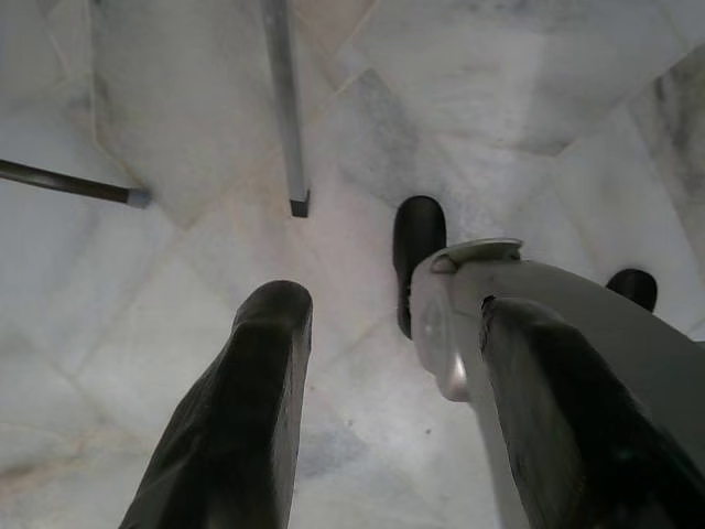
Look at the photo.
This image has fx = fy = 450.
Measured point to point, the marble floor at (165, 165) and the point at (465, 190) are 41.4 cm apart.
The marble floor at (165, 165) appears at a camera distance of 61.9 cm.
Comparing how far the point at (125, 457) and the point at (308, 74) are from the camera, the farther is the point at (125, 457).
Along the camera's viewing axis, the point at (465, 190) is 61.2 cm out.
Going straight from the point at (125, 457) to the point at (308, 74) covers 63.7 cm.
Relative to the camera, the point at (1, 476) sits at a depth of 71.0 cm.
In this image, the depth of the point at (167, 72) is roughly 59.9 cm.
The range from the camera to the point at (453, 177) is 61.0 cm.
